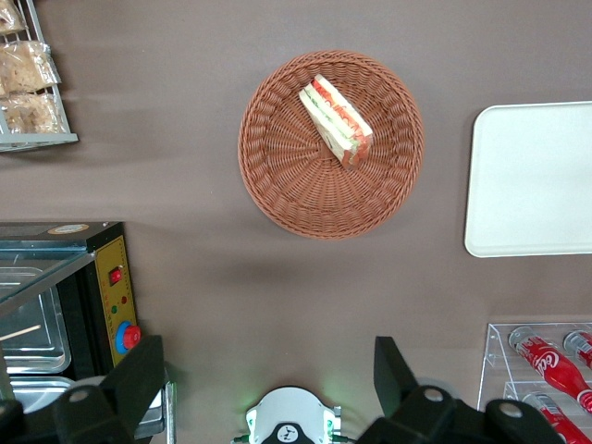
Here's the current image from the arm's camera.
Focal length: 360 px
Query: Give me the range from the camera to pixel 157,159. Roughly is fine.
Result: 63 cm
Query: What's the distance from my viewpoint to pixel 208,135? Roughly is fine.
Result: 62 cm
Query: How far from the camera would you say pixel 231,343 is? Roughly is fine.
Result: 73 cm
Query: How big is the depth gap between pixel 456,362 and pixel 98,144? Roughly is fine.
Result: 10 cm
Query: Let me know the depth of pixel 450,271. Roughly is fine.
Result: 68 cm
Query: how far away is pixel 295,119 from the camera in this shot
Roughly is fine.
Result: 60 cm
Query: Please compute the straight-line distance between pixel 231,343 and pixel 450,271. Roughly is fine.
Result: 45 cm
